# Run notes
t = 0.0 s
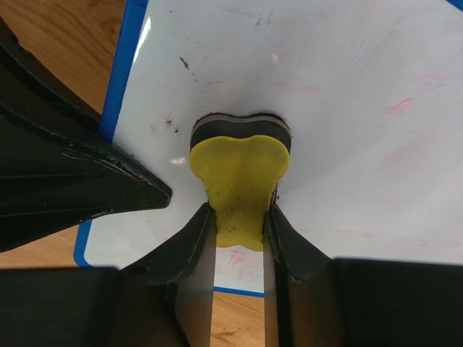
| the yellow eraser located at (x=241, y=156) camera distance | 4 inches. |
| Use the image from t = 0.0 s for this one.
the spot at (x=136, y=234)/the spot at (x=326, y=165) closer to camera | The spot at (x=326, y=165). |
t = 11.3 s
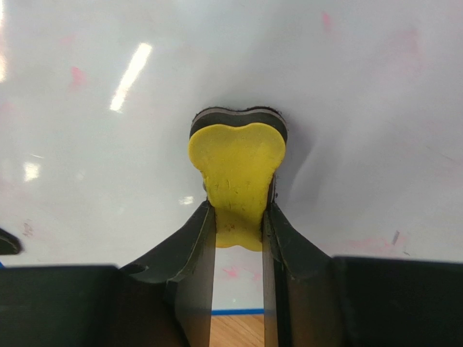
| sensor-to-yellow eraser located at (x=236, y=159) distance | 5 inches. |
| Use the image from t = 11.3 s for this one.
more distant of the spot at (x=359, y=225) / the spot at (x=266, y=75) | The spot at (x=359, y=225). |
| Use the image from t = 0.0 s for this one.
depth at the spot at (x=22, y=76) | 4 inches. |
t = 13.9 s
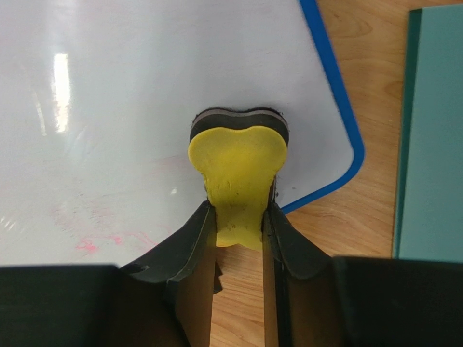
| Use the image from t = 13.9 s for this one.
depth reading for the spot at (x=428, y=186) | 7 inches. |
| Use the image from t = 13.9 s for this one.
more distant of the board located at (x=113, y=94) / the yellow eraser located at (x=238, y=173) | The board. |
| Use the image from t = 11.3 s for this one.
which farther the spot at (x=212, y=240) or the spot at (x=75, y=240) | The spot at (x=75, y=240). |
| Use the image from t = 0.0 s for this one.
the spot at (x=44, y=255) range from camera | 9 inches. |
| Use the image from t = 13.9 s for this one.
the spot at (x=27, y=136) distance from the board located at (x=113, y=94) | 3 inches. |
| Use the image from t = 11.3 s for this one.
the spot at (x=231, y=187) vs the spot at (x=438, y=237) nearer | The spot at (x=231, y=187). |
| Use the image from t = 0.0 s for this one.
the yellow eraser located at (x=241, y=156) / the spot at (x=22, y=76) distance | 3 inches. |
